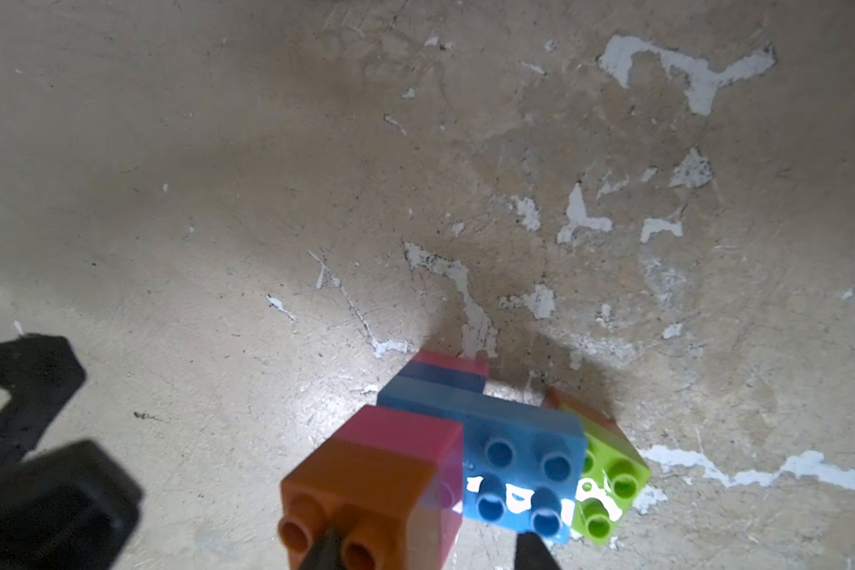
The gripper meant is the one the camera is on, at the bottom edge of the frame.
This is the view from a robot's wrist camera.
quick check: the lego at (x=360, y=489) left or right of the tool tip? Left.
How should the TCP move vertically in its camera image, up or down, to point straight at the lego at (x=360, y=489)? Up.
